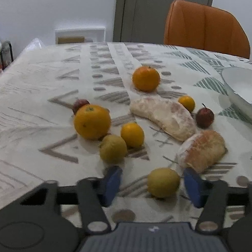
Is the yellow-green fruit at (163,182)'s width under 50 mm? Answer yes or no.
Yes.

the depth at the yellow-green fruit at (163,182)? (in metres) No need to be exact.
0.15 m, roughly.

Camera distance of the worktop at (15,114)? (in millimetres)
The camera is 201 mm from the worktop at (15,114).

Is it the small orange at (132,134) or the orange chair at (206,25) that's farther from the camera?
The orange chair is further.

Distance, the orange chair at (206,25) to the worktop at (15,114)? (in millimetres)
My estimate is 851 mm.

